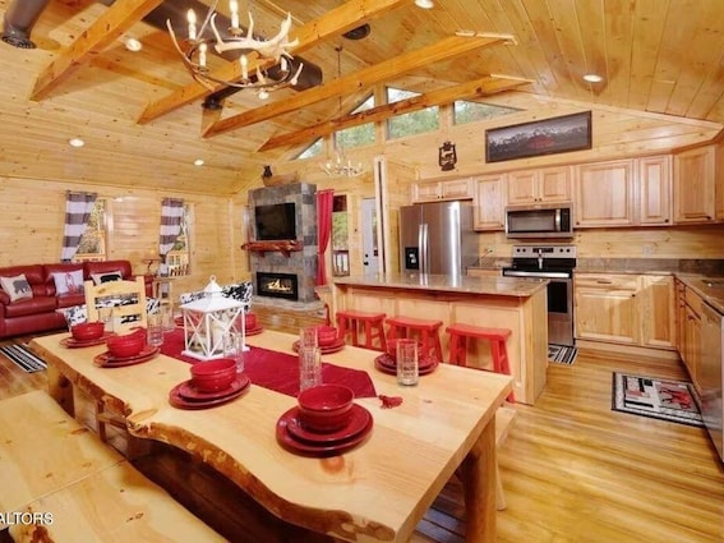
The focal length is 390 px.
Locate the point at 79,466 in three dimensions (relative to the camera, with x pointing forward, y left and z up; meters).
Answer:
(1.41, 1.05, -0.73)

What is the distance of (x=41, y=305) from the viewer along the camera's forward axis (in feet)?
17.6

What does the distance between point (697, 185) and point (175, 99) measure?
5907 millimetres

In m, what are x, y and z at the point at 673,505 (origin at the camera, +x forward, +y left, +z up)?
(1.97, -1.50, -1.13)

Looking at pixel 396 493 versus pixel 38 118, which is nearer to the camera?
pixel 396 493

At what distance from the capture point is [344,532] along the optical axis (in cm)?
81

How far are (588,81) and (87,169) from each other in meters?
7.22

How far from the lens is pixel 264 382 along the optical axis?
1522 millimetres

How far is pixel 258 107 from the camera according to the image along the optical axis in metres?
5.85

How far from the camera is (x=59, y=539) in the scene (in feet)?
3.53

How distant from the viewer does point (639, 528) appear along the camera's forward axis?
182cm

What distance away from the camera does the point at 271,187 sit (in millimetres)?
7915

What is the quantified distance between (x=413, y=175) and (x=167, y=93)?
3.69 meters

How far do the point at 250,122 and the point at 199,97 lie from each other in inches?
45.8

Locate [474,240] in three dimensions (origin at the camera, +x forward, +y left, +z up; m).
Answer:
(5.60, -1.58, 0.43)

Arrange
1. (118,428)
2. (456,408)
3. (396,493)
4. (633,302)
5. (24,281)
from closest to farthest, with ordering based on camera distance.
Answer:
(396,493), (456,408), (118,428), (633,302), (24,281)

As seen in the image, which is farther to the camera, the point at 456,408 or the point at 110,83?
the point at 110,83

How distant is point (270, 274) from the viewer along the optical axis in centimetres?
805

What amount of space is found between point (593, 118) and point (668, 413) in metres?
3.58

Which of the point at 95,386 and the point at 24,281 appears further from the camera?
the point at 24,281

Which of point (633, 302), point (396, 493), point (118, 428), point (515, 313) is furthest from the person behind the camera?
point (633, 302)

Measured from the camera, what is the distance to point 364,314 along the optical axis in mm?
3704

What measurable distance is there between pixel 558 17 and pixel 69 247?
24.5 ft
